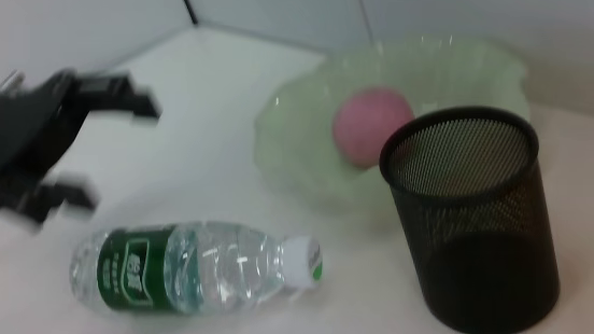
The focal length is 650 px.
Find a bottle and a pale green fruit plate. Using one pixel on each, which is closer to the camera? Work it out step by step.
Bottle: pixel (192, 266), depth ≈ 43.2 cm
Pale green fruit plate: pixel (293, 130), depth ≈ 57.3 cm
Depths: 43.2 < 57.3
Closer: bottle
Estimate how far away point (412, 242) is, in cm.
37.1
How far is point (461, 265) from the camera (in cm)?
34.8
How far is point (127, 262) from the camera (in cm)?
44.5
